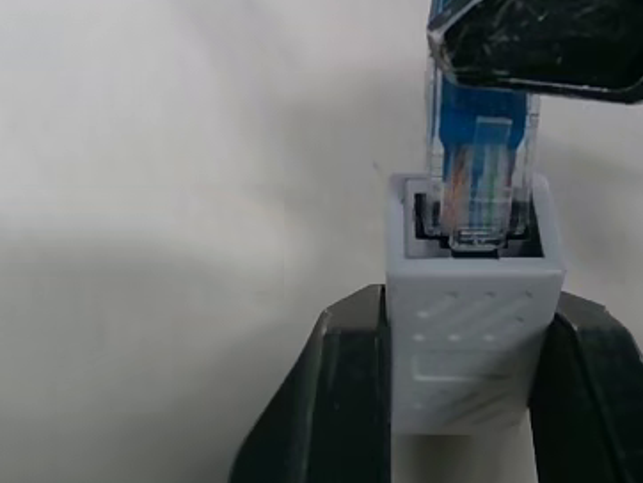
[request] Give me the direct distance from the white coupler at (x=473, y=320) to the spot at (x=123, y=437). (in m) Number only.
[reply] 0.05
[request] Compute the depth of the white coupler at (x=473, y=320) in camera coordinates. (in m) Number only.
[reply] 0.08
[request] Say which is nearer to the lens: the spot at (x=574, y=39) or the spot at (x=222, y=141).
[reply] spot at (x=574, y=39)
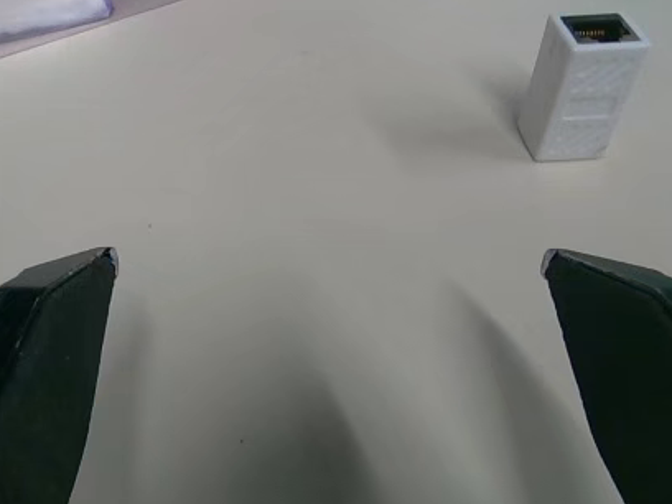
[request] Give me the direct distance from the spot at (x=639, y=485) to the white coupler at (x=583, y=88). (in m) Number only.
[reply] 0.11
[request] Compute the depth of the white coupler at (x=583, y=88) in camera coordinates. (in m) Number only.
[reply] 0.17
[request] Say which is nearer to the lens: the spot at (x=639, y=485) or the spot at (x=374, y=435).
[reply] spot at (x=639, y=485)
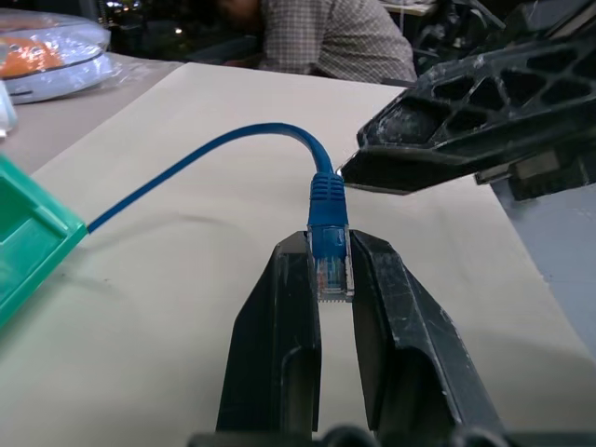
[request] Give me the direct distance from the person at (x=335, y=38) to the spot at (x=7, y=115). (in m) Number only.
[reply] 0.83
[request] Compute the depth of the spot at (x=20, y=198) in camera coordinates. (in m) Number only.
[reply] 0.18
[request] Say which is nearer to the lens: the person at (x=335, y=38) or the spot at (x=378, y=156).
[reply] spot at (x=378, y=156)
